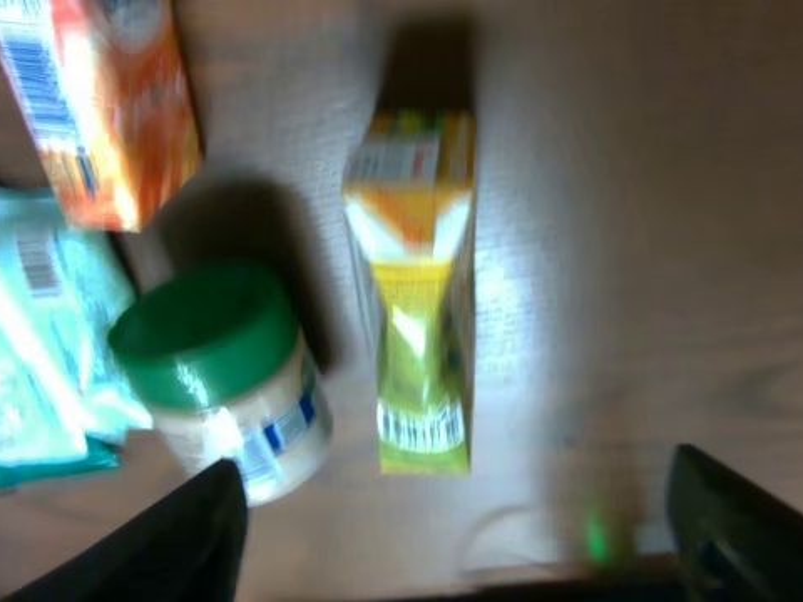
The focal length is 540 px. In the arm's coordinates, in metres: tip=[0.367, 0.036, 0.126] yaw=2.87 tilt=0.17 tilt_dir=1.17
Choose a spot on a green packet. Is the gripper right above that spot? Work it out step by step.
Green packet: at (410, 183)
Going straight down, the gripper lands at: (451, 269)
Error right in the image ≈ -0.012 m
Error up in the image ≈ 0.024 m
Image right, in the arm's axes = (cos(yaw), sin(yaw)) = (cos(2.87), sin(2.87)) = (-0.963, 0.268)
Image up, in the arm's axes = (-sin(yaw), cos(yaw)) = (-0.268, -0.963)
Move = error right · image right + error up · image up = -0.012 · (-0.963, 0.268) + 0.024 · (-0.268, -0.963) = (0.005, -0.026) m
Target = tip + move = (0.367, 0.036) + (0.005, -0.026) = (0.372, 0.010) m
Distance to move = √(0.005² + (-0.026)²) = 0.026 m
Lined up (within 0.02 m)? 0.026 ≥ 0.02, so no
